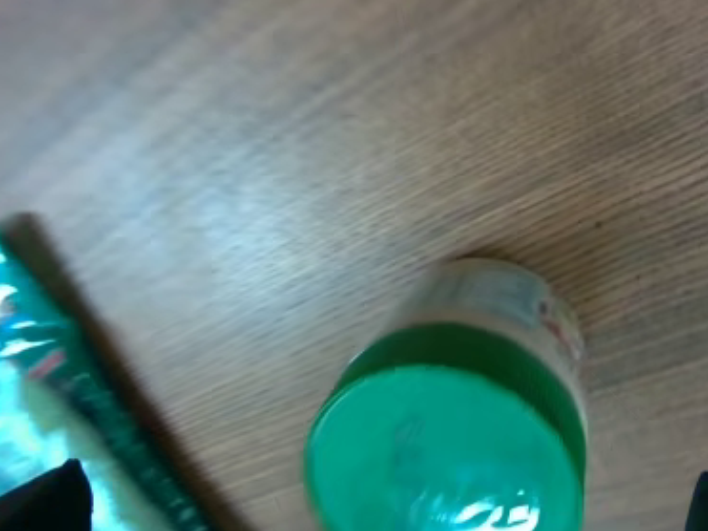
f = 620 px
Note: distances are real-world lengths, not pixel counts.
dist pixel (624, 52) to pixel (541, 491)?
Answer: approx. 123 mm
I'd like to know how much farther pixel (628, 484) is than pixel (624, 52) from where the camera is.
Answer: approx. 39 mm
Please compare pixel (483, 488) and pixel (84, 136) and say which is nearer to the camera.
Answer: pixel (483, 488)
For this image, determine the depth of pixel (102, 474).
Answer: approx. 261 mm
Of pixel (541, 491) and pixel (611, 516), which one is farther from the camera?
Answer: pixel (611, 516)
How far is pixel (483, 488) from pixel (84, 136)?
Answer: approx. 198 mm
